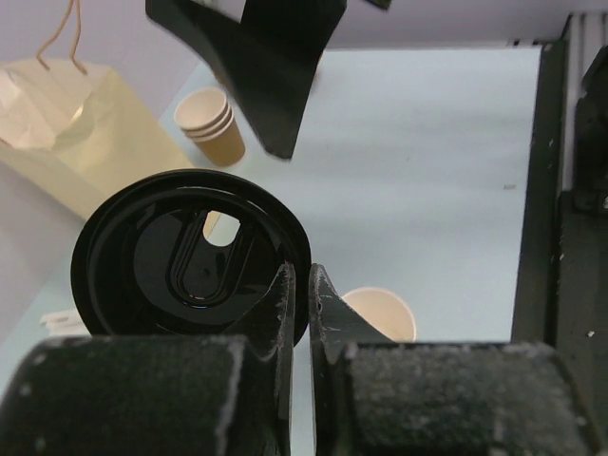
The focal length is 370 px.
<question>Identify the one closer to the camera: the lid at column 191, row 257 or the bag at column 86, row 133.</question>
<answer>the lid</answer>
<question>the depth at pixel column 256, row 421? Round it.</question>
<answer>5 centimetres</answer>
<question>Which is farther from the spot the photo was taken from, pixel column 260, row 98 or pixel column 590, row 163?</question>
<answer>pixel column 590, row 163</answer>
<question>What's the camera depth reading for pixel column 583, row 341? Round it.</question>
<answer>39 centimetres</answer>
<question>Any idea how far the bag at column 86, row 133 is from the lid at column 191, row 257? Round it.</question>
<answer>30 centimetres</answer>
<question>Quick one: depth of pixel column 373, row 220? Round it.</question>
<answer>53 centimetres</answer>
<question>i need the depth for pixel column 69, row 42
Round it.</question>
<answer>61 centimetres</answer>
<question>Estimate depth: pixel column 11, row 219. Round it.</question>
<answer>57 centimetres</answer>
